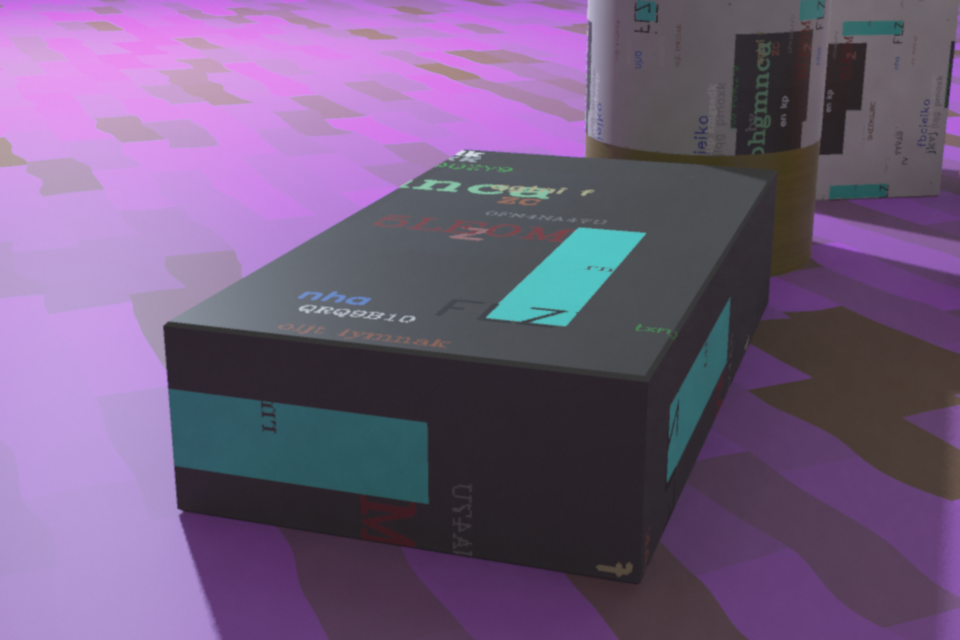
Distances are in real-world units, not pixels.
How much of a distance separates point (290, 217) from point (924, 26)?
0.24m

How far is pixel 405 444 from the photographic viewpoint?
0.26m

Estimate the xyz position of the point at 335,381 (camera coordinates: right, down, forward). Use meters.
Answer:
(-0.027, 0.012, 0.260)

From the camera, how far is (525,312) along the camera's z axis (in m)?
0.27

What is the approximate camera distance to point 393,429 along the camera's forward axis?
25.9 cm

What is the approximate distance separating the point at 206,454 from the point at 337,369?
3.6 centimetres

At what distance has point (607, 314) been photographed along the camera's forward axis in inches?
10.71

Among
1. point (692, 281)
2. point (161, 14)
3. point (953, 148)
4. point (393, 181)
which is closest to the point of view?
point (692, 281)

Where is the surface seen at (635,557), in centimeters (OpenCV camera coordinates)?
(2.8, 4.3, 25.1)

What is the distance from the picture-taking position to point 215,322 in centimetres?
26.8

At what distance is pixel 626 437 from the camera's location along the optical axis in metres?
0.24

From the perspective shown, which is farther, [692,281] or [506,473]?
[692,281]

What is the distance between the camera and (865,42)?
514 mm

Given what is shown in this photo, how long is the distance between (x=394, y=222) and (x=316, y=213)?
180 mm

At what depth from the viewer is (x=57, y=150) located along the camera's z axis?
62.5 centimetres

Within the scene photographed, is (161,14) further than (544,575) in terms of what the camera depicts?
Yes

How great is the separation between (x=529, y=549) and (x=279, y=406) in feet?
0.18
